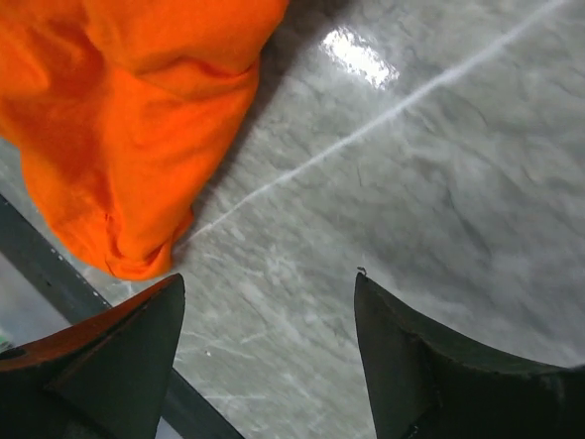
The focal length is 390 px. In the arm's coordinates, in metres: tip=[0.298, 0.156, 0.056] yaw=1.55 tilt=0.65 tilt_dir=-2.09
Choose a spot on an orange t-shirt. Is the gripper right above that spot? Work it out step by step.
Orange t-shirt: at (125, 119)
Going straight down, the gripper lands at: (324, 232)
Gap right in the image ≈ -0.108 m
Gap up in the image ≈ 0.039 m
Image right, in the arm's axes = (cos(yaw), sin(yaw)) = (cos(1.55), sin(1.55)) = (0.021, 1.000)
Image up, in the arm's axes = (-sin(yaw), cos(yaw)) = (-1.000, 0.021)
Move = gap right × image right + gap up × image up = -0.108 × (0.021, 1.000) + 0.039 × (-1.000, 0.021) = (-0.041, -0.107) m
Target = tip + move = (0.298, 0.156) + (-0.041, -0.107) = (0.257, 0.049) m
Length of the move = √((-0.041)² + (-0.107)²) = 0.115 m
Lined up (within 0.02 m)? 0.115 ≥ 0.02, so no
